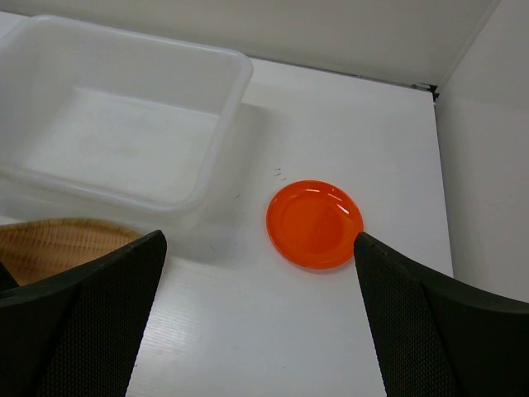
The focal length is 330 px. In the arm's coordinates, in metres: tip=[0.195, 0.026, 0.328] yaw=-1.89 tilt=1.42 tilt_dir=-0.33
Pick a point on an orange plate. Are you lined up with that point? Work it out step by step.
Orange plate: at (315, 222)
Going straight down, the gripper lands at: (253, 337)
Error right in the image ~ 0.092 m
Error up in the image ~ 0.168 m
Image right, in the arm's axes = (cos(yaw), sin(yaw)) = (cos(-1.89), sin(-1.89)) = (-0.314, -0.949)
Image up, in the arm's axes = (-sin(yaw), cos(yaw)) = (0.949, -0.314)
Move = error right * image right + error up * image up = 0.092 * (-0.314, -0.949) + 0.168 * (0.949, -0.314) = (0.131, -0.140) m
Target = tip + move = (0.195, 0.026) + (0.131, -0.140) = (0.326, -0.114) m
Distance to move = sqrt(0.131**2 + (-0.140)**2) = 0.192 m
Lined up (within 0.02 m)? 0.192 >= 0.02, so no
